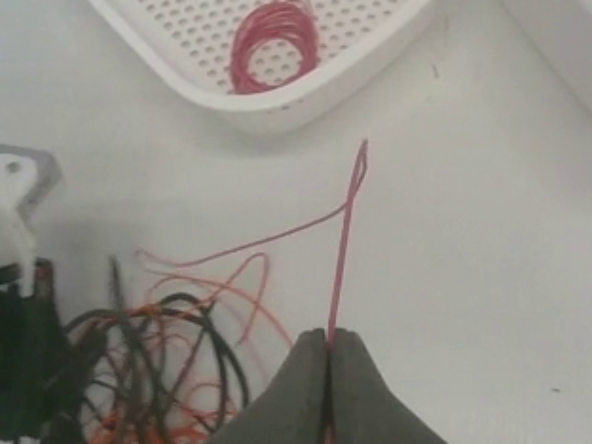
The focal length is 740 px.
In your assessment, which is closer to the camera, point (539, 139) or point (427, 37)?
point (539, 139)

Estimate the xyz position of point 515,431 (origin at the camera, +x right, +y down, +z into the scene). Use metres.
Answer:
(0.135, 0.129, 0.441)

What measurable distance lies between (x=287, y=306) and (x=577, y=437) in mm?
202

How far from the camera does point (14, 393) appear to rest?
38.5 centimetres

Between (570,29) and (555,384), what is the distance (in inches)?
8.45

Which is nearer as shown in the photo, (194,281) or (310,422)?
(310,422)

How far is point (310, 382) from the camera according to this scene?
0.11 m

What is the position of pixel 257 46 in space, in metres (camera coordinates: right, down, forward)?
(-0.028, -0.132, 0.565)

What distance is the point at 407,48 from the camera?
55.2cm

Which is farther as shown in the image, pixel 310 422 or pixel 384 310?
pixel 384 310

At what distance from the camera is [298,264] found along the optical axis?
505mm

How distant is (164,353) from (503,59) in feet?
1.05

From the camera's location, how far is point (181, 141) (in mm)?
555

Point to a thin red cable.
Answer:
(346, 228)

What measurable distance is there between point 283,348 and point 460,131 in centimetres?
19.6

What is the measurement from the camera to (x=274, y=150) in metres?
0.54

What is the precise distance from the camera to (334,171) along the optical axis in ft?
1.73

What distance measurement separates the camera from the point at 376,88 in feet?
1.78
